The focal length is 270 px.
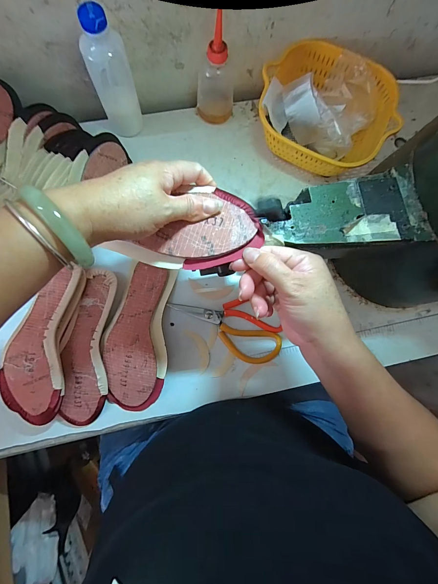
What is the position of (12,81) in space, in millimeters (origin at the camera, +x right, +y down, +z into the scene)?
(-323, -329, 425)

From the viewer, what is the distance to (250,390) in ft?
1.417

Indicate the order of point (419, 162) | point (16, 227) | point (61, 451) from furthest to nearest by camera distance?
point (61, 451), point (419, 162), point (16, 227)

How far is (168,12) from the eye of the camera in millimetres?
379

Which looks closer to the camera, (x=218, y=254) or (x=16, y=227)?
(x=16, y=227)

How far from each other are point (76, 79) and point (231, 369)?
0.528m

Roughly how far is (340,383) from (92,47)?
509mm

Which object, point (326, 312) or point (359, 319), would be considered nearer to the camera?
point (326, 312)

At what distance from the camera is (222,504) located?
28.2 cm

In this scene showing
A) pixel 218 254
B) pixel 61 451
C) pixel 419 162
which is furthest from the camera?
pixel 61 451

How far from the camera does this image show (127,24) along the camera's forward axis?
0.381 metres

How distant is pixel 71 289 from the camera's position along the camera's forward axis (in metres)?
0.396

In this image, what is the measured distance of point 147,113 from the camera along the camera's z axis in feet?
1.648

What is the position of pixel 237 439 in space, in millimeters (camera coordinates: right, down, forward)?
(21, 167, 308)

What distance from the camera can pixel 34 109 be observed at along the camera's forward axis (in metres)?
0.412

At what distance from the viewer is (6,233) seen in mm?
170

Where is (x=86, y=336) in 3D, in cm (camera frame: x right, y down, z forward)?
(-19.5, 6.5, 39.9)

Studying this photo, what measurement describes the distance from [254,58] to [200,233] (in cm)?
41.7

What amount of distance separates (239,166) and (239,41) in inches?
7.12

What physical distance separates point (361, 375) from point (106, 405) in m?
0.357

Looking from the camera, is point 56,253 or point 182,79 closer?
point 56,253

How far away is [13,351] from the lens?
1.188 feet

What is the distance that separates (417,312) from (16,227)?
55.9 centimetres
